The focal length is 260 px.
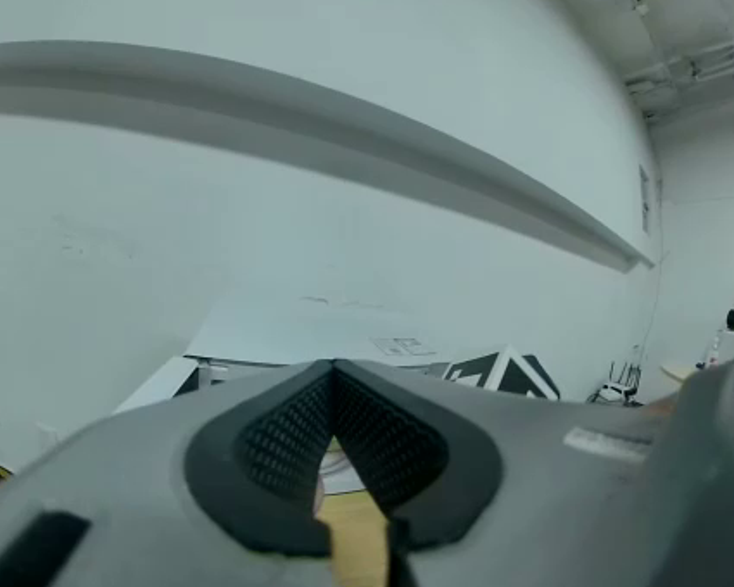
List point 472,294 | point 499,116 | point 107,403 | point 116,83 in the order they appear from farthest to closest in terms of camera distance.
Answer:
point 472,294 → point 499,116 → point 107,403 → point 116,83

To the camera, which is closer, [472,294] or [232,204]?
[232,204]

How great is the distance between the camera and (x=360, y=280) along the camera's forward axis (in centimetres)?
75.8

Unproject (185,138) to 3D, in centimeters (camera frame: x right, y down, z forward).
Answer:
(-45.5, -38.0, 48.0)

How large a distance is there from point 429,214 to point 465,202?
6.90 inches

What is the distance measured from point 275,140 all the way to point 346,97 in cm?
22.1

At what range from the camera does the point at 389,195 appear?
0.75 m

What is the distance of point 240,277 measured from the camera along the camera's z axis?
0.62 meters

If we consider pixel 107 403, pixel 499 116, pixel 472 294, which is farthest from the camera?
pixel 472 294

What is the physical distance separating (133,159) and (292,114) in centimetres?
45.0

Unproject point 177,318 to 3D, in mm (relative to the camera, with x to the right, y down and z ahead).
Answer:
(-478, 84, 568)

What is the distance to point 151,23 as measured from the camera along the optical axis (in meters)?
0.25

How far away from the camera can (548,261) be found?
1.18m

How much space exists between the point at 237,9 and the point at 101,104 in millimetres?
454

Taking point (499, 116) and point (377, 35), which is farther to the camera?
point (499, 116)

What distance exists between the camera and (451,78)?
0.60m

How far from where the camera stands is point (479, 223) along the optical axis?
0.93m

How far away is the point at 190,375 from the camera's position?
222mm

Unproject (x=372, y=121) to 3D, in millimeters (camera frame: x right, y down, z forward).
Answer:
(28, -463, 613)

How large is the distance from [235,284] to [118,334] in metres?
0.36

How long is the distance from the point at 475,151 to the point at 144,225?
0.96 metres

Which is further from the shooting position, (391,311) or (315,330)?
(391,311)

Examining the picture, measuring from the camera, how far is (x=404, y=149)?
0.74 m
